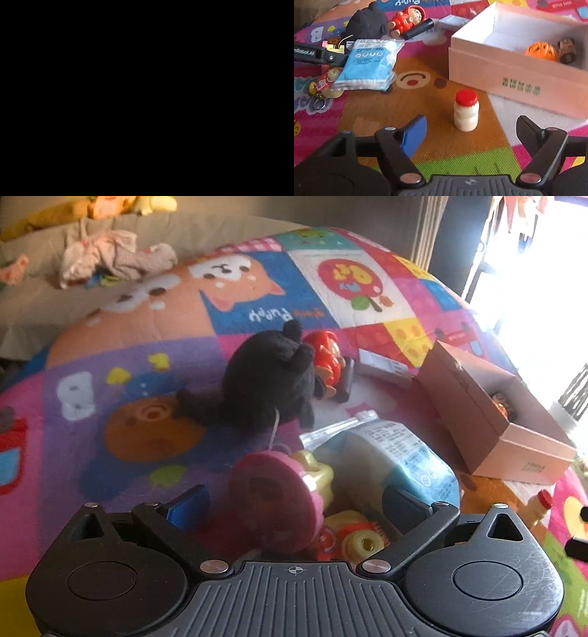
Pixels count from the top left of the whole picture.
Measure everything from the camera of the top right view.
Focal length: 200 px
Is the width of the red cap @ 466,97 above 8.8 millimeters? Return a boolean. true
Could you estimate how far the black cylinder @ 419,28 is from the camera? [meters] ~0.408 meters
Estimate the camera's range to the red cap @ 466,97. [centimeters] ~20.4 centimeters
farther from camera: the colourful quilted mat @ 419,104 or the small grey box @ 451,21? the small grey box
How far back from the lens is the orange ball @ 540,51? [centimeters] ~33.2 centimeters
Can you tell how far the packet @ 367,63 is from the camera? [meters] ~0.248 meters
